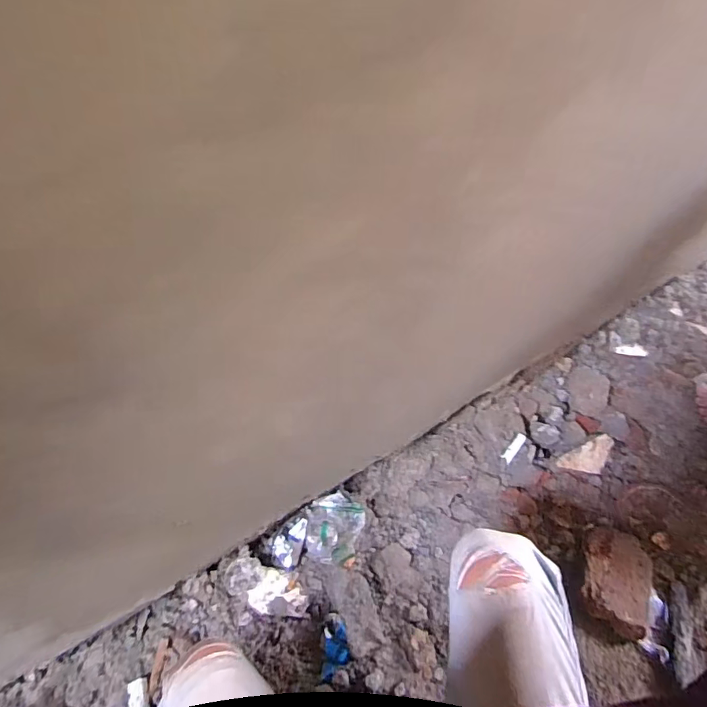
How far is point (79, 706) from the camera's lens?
79.6cm

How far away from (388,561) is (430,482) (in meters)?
0.165

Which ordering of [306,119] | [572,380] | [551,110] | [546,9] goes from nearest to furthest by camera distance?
[306,119] → [546,9] → [551,110] → [572,380]

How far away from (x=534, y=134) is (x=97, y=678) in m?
1.007

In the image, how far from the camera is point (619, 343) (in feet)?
3.786

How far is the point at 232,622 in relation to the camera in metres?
0.868

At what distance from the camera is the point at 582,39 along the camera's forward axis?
0.339m

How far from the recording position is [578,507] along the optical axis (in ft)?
3.101

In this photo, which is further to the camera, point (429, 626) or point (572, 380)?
point (572, 380)

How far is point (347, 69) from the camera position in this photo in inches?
9.66

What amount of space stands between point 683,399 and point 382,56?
1137 millimetres

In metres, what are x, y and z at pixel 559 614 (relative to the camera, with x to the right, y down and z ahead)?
(0.245, 0.310, 0.584)

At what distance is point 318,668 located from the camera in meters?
0.832

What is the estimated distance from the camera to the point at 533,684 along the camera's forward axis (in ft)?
1.721

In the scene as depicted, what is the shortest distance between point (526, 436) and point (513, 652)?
52.8 centimetres

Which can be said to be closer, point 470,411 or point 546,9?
point 546,9

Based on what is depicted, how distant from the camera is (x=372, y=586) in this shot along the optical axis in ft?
2.864

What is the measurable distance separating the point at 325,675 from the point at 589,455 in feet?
2.124

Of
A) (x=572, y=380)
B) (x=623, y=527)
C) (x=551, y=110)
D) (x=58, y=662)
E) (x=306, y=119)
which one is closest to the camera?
(x=306, y=119)

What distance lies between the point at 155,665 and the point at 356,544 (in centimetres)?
38.3

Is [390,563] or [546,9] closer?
[546,9]

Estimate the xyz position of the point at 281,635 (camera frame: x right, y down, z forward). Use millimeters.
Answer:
(-126, 493, 859)

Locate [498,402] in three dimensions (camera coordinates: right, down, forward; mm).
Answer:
(302, 102, 1023)
